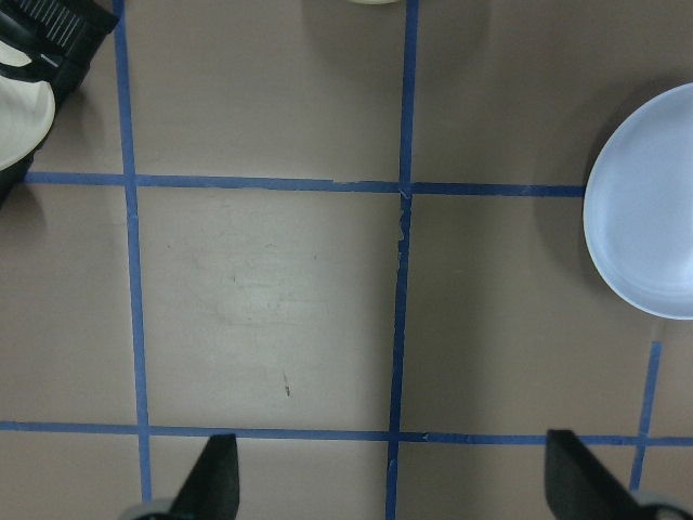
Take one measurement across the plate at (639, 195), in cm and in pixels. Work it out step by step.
Physical span ≈ 16.5 cm
Edge pixels: (638, 109), (638, 307)
Span in the image = 307 − 109 = 198 px
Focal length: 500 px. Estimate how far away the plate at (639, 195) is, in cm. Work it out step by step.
Distance = focal length × physical span ÷ span in the image = 500 × 16.5 ÷ 198 = 41.7 cm
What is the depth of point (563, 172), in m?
0.436
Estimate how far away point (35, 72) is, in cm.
38.0
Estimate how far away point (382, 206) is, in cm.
44.1
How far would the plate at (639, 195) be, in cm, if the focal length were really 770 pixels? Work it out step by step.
Distance = focal length × physical span ÷ span in the image = 770 × 16.5 ÷ 198 = 64.2 cm
